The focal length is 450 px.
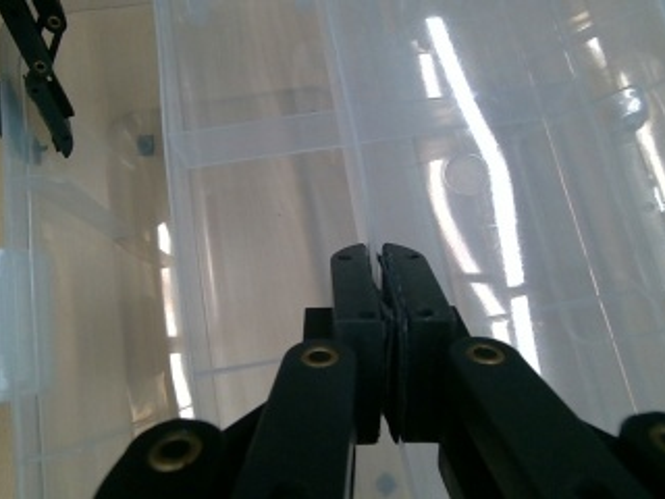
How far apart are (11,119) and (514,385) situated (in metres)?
0.245

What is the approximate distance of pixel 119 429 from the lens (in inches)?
10.78

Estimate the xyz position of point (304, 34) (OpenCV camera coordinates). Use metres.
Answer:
(-0.021, -0.166, 0.348)

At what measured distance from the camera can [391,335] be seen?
82 mm

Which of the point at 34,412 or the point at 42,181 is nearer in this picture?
the point at 34,412

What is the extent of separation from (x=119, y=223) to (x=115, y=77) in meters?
0.112

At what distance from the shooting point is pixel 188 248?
302mm

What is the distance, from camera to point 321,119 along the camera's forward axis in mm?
331

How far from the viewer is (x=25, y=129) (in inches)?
8.57

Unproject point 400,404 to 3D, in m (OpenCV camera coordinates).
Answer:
(0.012, 0.027, 0.080)

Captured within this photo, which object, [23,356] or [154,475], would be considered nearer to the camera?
[154,475]

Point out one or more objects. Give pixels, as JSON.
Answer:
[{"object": "lid", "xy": [539, 156]}]

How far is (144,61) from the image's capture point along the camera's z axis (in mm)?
335

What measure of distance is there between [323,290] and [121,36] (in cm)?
24.4

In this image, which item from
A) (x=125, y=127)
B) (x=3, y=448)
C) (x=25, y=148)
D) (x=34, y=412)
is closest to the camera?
(x=34, y=412)

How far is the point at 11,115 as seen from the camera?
213 mm

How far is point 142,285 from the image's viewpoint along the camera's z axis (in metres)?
0.295

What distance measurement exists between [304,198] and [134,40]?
179 mm
